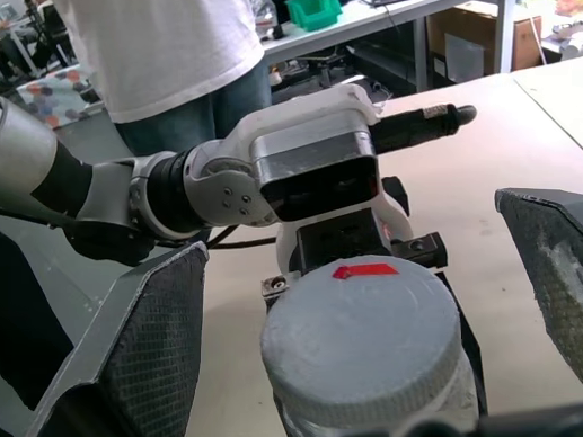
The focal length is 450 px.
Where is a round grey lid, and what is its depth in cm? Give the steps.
Location: (360, 348)
Opposite edges: (261, 352), (459, 330)
Apparent size = √((459 − 261)² + (352 − 330)²) = 199 px
True size ≈ 4.1 cm
Depth = focal length × true size ÷ apparent size = 450 × 4.1 ÷ 199 = 9.3 cm
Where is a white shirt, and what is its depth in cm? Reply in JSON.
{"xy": [157, 16], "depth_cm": 86.5}
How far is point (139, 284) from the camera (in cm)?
7.5
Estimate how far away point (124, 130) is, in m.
0.91
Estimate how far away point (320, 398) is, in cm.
8.1
